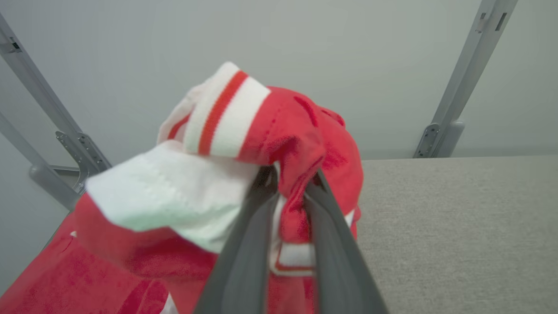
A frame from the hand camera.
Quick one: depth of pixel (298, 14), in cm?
43.1 cm, roughly.
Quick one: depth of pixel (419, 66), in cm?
48.8 cm, roughly.
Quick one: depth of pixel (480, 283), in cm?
21.4 cm, roughly.
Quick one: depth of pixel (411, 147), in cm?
64.5 cm, roughly.
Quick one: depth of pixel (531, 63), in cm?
47.1 cm, roughly.
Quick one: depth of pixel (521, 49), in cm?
45.3 cm, roughly.
